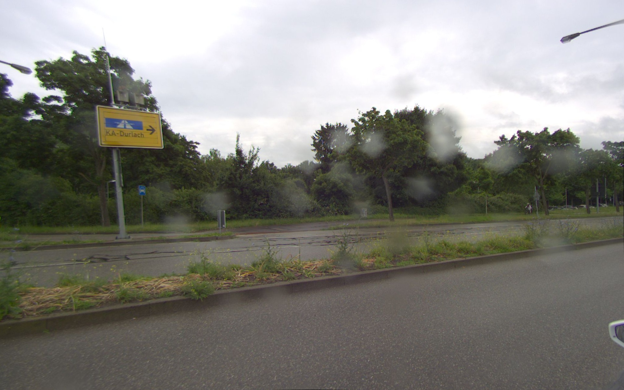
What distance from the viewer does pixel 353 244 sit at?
6.75m

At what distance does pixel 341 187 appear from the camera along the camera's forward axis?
32423mm

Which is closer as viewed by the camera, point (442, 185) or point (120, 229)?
point (120, 229)

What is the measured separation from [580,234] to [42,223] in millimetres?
33011

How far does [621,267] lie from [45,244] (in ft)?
52.3

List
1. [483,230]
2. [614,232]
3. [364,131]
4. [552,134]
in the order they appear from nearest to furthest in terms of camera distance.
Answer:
1. [483,230]
2. [614,232]
3. [364,131]
4. [552,134]

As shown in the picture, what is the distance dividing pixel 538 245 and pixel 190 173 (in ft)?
114

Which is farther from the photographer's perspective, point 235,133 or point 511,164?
point 511,164

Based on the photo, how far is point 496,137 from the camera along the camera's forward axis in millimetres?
40777

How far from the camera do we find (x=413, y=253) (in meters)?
7.09

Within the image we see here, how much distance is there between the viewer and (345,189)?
32.5 meters

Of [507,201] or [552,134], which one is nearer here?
[552,134]

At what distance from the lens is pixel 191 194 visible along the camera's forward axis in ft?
84.2

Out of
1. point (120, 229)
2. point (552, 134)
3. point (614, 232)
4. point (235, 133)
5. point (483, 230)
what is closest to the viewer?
point (483, 230)

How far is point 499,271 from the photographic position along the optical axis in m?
6.51

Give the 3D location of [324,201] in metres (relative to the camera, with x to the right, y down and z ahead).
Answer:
(1.07, 0.40, 32.49)

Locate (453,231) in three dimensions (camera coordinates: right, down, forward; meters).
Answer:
(3.58, 0.85, 8.25)

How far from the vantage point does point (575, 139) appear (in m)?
36.5

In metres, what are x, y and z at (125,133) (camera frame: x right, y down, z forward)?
(-7.18, -2.32, 12.14)

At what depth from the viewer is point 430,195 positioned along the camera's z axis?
122 ft

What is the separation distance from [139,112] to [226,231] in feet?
18.8

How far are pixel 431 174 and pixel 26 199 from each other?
36180 mm

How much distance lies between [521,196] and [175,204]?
154 feet
